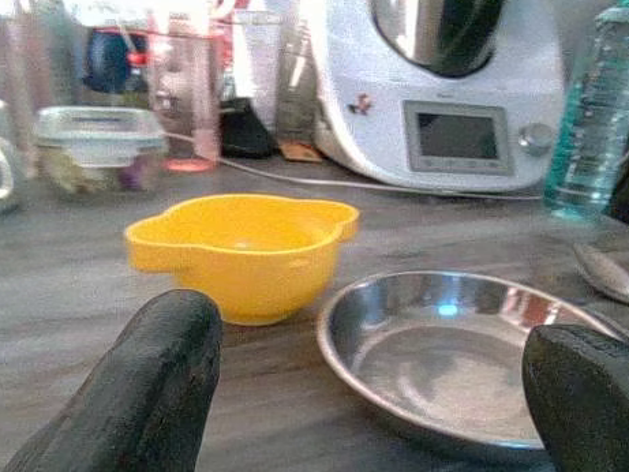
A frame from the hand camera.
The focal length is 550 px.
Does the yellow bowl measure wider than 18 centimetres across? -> no
